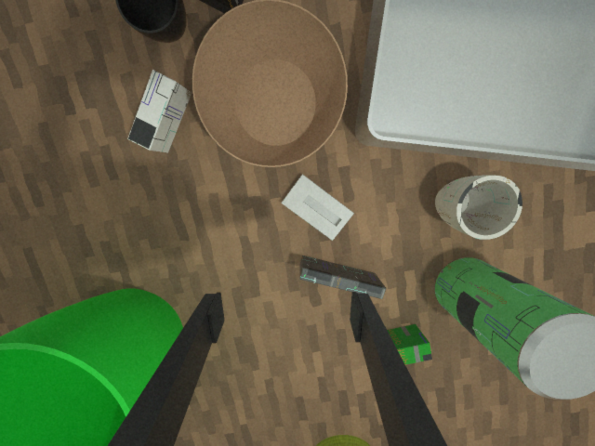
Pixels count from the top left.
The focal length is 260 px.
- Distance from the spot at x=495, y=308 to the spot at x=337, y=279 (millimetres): 127
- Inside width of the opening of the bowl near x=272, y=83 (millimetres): 117
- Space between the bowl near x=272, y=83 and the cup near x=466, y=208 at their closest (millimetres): 118
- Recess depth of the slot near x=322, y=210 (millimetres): 6
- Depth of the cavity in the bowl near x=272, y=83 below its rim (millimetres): 49
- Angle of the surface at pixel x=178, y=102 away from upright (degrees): 0
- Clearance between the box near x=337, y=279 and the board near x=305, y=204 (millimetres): 26
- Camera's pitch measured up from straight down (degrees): 11
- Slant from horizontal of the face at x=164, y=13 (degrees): 0
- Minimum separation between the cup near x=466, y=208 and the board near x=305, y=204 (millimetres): 80
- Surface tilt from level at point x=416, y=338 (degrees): 90
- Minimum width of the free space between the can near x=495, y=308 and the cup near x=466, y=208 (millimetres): 36
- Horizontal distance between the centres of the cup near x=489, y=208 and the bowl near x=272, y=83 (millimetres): 205
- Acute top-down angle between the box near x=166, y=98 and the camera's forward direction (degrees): 25
